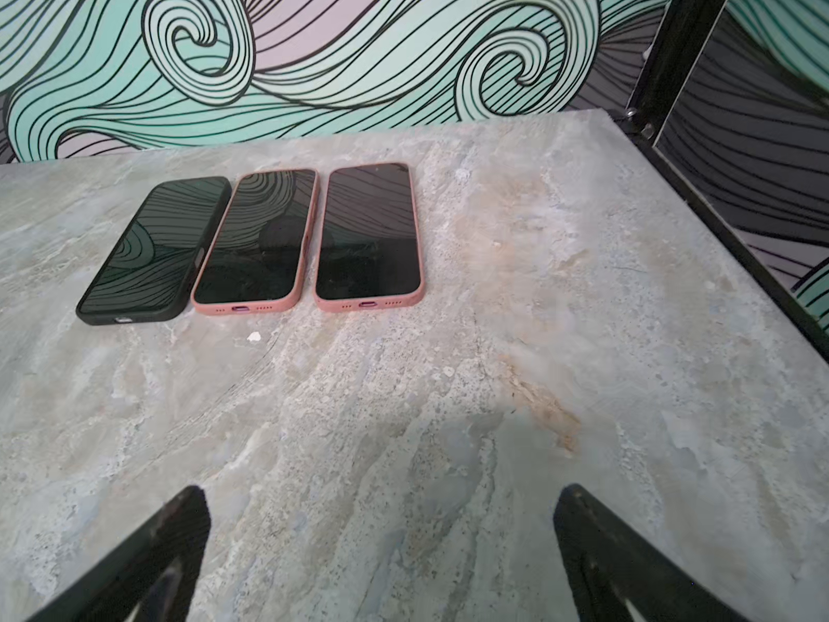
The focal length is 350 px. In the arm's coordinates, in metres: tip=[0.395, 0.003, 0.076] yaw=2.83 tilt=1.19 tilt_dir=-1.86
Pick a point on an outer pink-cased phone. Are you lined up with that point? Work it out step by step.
Outer pink-cased phone: pixel (370, 235)
Spot straight below the gripper: (385, 552)
Gap right in the picture: about -0.007 m
Gap up in the picture: about 0.184 m
Picture right, in the arm's axes = (cos(yaw), sin(yaw)) = (cos(2.83), sin(2.83)) = (-0.952, 0.307)
Picture up, in the arm's axes = (-sin(yaw), cos(yaw)) = (-0.307, -0.952)
Move = gap right * picture right + gap up * picture up = -0.007 * (-0.952, 0.307) + 0.184 * (-0.307, -0.952) = (-0.050, -0.177) m
New position = tip + move = (0.395, 0.003) + (-0.050, -0.177) = (0.345, -0.174) m
Distance to move = sqrt((-0.050)^2 + (-0.177)^2) = 0.184 m
Lined up (within 0.02 m)? 0.184 >= 0.02, so no
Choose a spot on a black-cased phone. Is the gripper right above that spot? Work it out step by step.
Black-cased phone: pixel (157, 253)
Spot straight below the gripper: (385, 552)
Gap right in the picture: about -0.171 m
Gap up in the picture: about 0.181 m
Picture right, in the arm's axes = (cos(yaw), sin(yaw)) = (cos(2.83), sin(2.83)) = (-0.952, 0.307)
Picture up, in the arm's axes = (-sin(yaw), cos(yaw)) = (-0.307, -0.952)
Move = gap right * picture right + gap up * picture up = -0.171 * (-0.952, 0.307) + 0.181 * (-0.307, -0.952) = (0.107, -0.225) m
New position = tip + move = (0.395, 0.003) + (0.107, -0.225) = (0.502, -0.222) m
Distance to move = sqrt(0.107^2 + (-0.225)^2) = 0.249 m
Lined up (within 0.02 m)? 0.249 >= 0.02, so no
